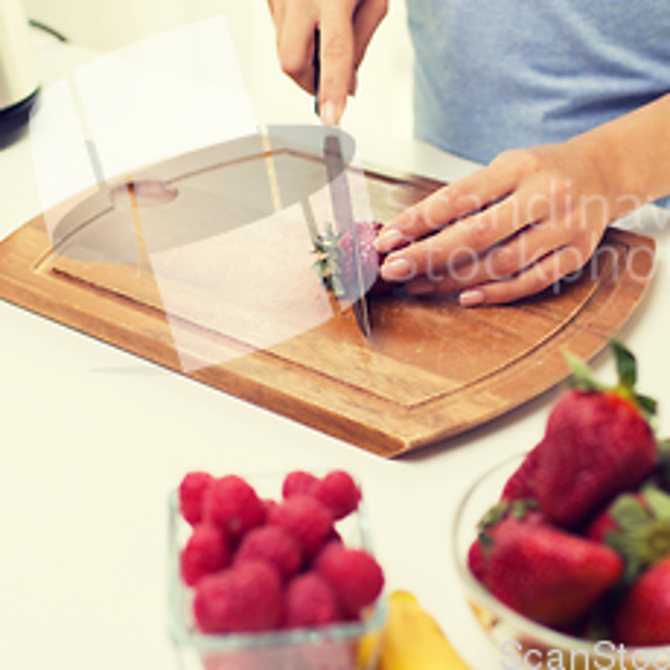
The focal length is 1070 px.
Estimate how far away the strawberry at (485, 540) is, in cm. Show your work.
Edges: (530, 500), (466, 567)
True size ≈ 3.6 cm
Size in pixels = sqrt((530 - 466)^2 + (567 - 500)^2) = 93 px
Depth = focal length * true size / size in pixels = 1070 * 3.6 / 93 = 41.4 cm
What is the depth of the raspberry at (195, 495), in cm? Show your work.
Edges: (201, 470), (187, 522)
True size ≈ 2.2 cm
Size in pixels = sqrt((201 - 187)^2 + (522 - 470)^2) = 54 px
Depth = focal length * true size / size in pixels = 1070 * 2.2 / 54 = 43.6 cm
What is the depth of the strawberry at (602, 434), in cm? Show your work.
Edges: (625, 346), (560, 525)
True size ≈ 7.0 cm
Size in pixels = sqrt((625 - 560)^2 + (525 - 346)^2) = 190 px
Depth = focal length * true size / size in pixels = 1070 * 7.0 / 190 = 39.4 cm
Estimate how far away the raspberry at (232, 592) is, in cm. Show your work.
Edges: (192, 601), (283, 601)
True size ≈ 3.2 cm
Size in pixels = 283 - 192 = 91 px
Depth = focal length * true size / size in pixels = 1070 * 3.2 / 91 = 37.6 cm
